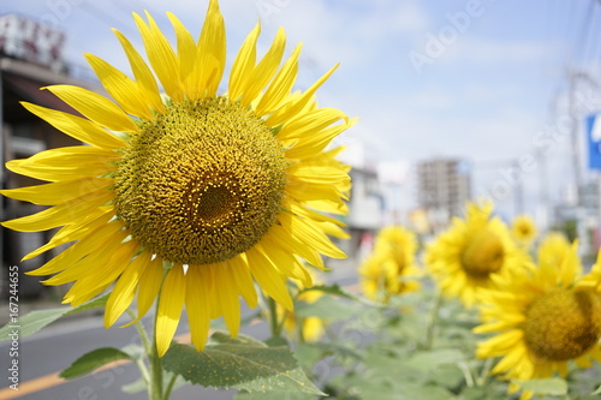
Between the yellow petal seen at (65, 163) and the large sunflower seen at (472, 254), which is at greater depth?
the large sunflower
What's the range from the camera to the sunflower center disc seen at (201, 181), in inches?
about 23.0 inches
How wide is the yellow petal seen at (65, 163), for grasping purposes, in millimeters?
about 22 millimeters
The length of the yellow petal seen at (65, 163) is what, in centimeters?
about 8.0 centimeters
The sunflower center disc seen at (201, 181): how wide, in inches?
about 4.7 inches
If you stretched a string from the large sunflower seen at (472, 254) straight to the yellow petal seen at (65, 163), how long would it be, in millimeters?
about 965 millimeters
